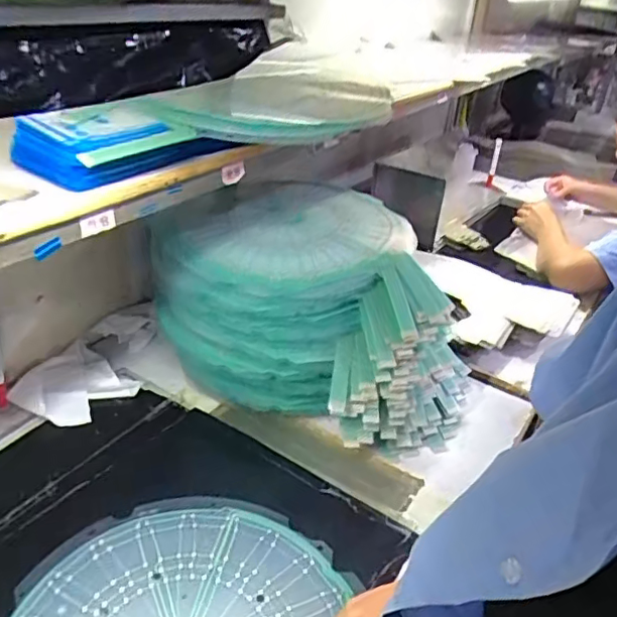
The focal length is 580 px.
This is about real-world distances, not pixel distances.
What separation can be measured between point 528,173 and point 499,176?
0.088 m

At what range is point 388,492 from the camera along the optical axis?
722mm

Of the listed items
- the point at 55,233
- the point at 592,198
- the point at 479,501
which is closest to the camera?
the point at 479,501

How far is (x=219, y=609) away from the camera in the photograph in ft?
1.931

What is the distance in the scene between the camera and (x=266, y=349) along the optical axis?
2.533ft

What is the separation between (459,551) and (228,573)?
38.6 cm

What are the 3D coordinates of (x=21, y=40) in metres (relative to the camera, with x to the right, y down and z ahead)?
(-0.150, -0.140, 0.303)

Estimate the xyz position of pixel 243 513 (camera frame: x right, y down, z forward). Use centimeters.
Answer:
(-7.7, 24.2, 68.6)

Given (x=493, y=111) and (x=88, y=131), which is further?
(x=493, y=111)

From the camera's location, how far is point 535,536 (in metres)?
0.269

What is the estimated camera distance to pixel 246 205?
2.987 ft

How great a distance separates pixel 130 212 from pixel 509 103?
1671 millimetres

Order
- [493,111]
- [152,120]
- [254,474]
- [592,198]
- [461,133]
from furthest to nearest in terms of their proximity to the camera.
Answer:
[493,111] > [461,133] > [592,198] > [254,474] > [152,120]

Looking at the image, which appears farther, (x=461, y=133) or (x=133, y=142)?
(x=461, y=133)

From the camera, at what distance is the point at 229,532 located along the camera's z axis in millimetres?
663

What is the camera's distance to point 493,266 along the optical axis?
1.289m

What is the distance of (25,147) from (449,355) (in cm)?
57.2

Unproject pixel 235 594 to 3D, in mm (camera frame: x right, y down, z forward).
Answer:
(-76, 297, 603)

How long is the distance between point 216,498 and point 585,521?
52.4cm

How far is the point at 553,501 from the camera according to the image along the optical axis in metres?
0.268

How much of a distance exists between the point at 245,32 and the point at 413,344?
0.443 m

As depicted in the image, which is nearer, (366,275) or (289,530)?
(289,530)

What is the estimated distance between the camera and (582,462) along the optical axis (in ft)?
0.858
